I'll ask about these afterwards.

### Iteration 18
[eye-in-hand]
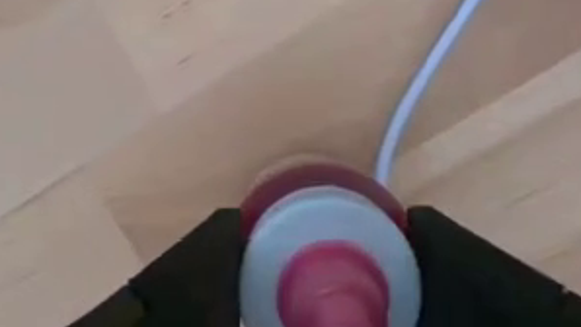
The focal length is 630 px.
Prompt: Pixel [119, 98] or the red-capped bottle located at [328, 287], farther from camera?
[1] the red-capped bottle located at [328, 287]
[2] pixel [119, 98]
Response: 2

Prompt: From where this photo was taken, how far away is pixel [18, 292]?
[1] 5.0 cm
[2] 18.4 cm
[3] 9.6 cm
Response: 2

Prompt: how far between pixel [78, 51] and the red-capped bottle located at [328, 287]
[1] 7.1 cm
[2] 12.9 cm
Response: 2


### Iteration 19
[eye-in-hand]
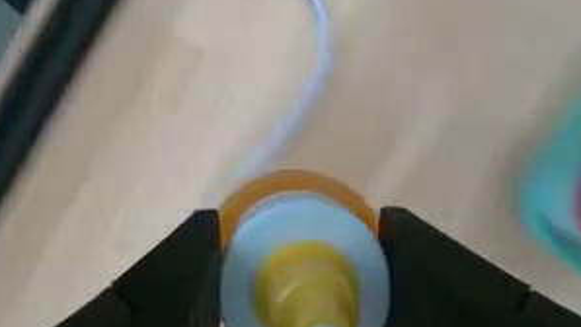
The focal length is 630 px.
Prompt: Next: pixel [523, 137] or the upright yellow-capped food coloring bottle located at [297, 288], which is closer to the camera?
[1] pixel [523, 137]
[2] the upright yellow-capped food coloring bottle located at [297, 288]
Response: 2

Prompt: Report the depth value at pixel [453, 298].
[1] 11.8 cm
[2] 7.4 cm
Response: 2

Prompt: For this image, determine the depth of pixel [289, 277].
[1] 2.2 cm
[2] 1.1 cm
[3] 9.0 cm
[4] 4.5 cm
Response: 3

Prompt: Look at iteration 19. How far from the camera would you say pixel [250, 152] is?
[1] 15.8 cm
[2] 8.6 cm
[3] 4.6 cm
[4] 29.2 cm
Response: 4

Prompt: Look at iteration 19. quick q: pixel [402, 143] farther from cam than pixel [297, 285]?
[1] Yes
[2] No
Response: 1

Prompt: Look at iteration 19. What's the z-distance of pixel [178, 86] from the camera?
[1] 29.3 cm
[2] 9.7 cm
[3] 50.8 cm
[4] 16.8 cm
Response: 1

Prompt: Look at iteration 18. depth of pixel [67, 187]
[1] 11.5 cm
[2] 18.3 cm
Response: 2

